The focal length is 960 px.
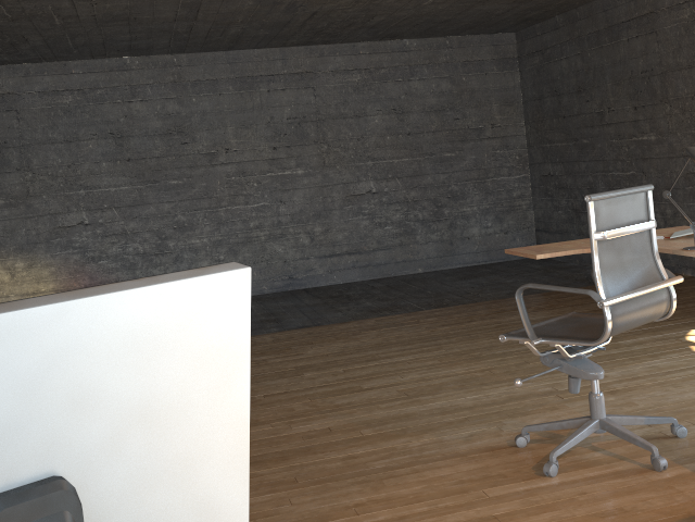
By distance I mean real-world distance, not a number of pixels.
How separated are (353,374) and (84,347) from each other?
4.81 meters

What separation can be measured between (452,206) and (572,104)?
1891 mm

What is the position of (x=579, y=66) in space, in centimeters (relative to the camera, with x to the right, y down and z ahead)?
(230, -192, 926)

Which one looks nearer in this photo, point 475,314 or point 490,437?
point 490,437

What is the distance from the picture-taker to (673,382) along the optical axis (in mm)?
4661

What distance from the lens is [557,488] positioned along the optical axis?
3464mm

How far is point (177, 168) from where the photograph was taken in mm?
10067

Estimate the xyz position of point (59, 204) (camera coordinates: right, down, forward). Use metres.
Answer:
(-2.89, -0.58, 9.86)

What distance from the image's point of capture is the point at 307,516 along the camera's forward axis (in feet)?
11.5

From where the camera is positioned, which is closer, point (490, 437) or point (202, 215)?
point (490, 437)

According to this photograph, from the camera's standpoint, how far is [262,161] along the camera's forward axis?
33.6 ft

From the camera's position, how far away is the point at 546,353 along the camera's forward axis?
12.6ft

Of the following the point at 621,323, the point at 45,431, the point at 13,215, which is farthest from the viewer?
the point at 13,215

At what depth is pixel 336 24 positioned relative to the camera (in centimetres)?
884

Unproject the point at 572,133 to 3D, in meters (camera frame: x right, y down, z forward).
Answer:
(2.31, -1.30, 9.63)

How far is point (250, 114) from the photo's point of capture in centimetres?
1017

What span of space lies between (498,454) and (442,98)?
717 centimetres

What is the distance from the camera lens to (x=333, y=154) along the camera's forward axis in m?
10.4

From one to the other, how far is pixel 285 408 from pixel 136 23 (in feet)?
13.4

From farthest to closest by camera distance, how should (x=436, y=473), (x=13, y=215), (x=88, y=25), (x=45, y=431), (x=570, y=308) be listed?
(x=13, y=215)
(x=88, y=25)
(x=570, y=308)
(x=436, y=473)
(x=45, y=431)

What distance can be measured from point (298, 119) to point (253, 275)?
1.73 m

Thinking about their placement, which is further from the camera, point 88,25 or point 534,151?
point 534,151

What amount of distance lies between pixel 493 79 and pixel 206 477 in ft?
33.2
